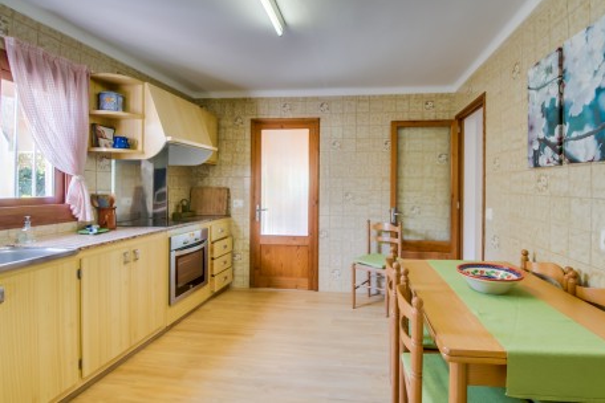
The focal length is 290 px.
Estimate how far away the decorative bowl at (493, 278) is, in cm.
144.3
